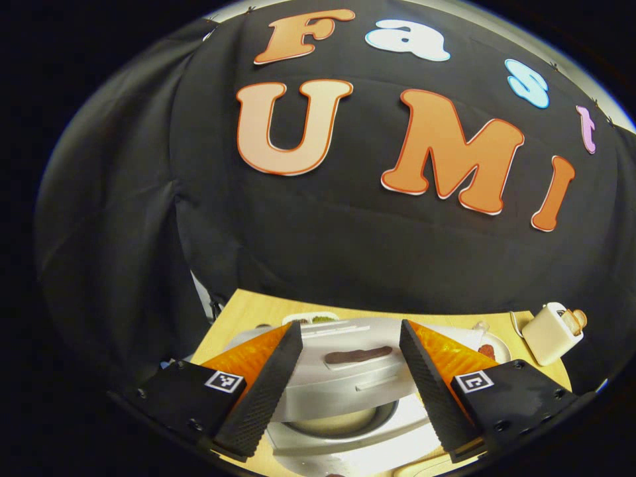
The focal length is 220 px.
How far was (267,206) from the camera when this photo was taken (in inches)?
21.97

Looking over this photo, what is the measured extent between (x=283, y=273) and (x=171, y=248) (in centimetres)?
44.7

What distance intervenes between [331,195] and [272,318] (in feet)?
1.366

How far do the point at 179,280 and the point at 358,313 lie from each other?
0.702 meters

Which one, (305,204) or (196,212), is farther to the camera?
(196,212)

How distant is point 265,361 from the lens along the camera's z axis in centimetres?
9.6

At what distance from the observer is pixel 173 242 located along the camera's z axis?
662 millimetres

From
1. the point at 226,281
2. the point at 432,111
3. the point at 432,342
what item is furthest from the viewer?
the point at 226,281

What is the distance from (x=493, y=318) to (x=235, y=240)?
3.171 ft

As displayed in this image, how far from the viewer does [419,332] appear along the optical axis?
0.119 meters

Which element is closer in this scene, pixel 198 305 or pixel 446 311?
pixel 446 311

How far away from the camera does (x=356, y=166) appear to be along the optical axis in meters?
0.447

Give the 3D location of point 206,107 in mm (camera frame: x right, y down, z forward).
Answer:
(-365, -447, 464)

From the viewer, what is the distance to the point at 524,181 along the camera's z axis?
0.345m

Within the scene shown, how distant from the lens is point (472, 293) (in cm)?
54.8

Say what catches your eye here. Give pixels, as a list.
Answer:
- white rice cooker (356,440)

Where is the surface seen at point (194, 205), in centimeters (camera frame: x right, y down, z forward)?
(-43.7, -13.0, 64.4)

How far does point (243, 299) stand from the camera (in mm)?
631
